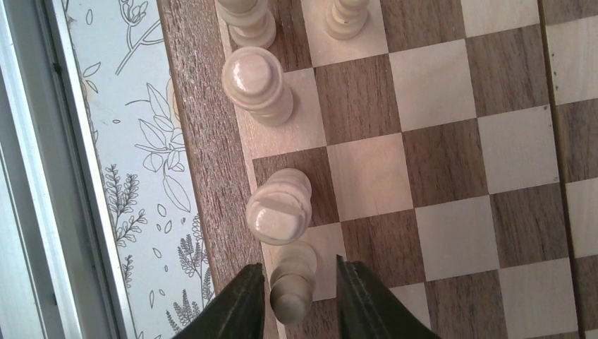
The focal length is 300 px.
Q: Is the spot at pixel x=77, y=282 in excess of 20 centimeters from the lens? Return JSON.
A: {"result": false}
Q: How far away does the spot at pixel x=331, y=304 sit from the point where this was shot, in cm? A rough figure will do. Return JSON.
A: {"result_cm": 12}
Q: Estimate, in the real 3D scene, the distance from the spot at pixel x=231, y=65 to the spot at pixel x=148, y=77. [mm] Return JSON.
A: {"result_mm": 93}
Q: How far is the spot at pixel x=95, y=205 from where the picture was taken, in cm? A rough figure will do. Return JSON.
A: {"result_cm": 15}
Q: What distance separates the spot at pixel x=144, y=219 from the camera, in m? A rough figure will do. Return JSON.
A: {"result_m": 0.15}
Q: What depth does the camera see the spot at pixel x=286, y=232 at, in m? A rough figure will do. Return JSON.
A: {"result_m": 0.07}
